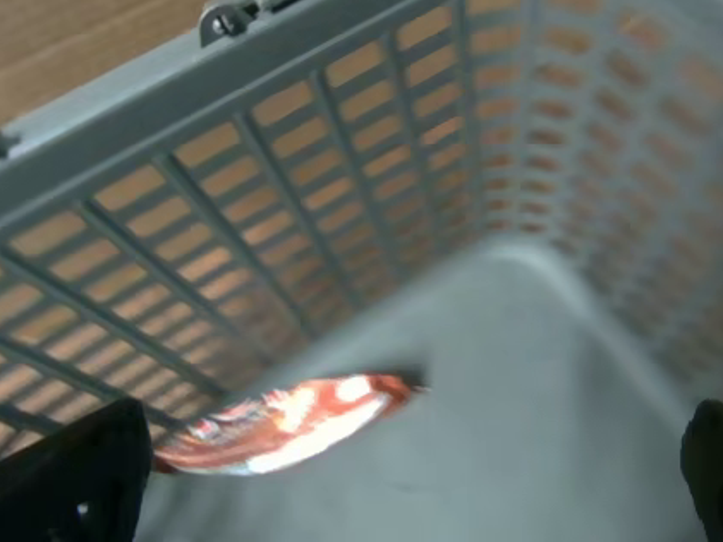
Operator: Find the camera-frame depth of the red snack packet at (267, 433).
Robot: 14.2 inches.
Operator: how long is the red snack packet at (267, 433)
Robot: 6.0 inches.
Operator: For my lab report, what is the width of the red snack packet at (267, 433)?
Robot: 1.9 inches.
